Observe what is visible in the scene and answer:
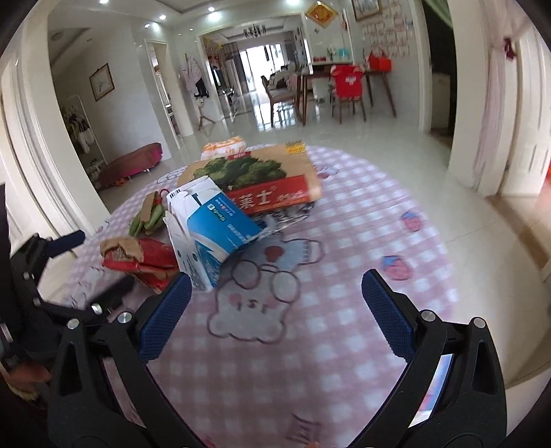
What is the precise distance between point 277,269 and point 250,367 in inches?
3.38

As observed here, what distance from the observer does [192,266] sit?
164 millimetres

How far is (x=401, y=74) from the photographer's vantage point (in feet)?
6.59

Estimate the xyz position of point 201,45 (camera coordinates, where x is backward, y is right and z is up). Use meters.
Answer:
(-3.070, -1.515, 3.314)

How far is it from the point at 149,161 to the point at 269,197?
3.04 metres

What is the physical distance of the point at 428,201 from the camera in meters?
1.17

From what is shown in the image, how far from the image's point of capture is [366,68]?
2.44 metres

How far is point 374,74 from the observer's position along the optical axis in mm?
2298

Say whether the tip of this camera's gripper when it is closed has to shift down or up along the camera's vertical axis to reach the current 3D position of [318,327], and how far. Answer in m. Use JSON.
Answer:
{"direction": "down", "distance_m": 0.043}

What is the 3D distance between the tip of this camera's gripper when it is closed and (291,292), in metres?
0.04

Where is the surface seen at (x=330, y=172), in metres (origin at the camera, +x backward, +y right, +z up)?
(-0.306, 0.078, 0.059)

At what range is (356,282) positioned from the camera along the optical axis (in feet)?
0.50

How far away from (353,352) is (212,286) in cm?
12.3

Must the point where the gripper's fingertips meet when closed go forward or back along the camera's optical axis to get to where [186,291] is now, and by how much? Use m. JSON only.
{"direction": "back", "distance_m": 0.030}

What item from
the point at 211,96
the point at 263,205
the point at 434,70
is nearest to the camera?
the point at 263,205

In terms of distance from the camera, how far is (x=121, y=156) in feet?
8.68

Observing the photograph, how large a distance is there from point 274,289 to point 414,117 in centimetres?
292.6

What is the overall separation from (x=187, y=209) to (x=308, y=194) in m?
0.11

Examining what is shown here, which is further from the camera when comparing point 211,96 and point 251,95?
point 251,95

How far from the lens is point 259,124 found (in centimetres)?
316.9

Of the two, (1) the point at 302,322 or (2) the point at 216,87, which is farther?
(2) the point at 216,87

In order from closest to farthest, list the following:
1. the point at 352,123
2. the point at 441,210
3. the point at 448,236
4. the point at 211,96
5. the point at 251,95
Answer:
the point at 448,236 < the point at 441,210 < the point at 352,123 < the point at 211,96 < the point at 251,95

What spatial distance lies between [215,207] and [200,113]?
14.605 ft

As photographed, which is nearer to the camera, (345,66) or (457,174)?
(457,174)

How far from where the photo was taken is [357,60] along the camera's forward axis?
300.1cm

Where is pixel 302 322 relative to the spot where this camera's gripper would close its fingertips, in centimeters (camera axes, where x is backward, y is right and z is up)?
(-0.6, 1.6, -4.1)

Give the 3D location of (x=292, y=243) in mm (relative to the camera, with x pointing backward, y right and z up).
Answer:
(-197, 14, -29)
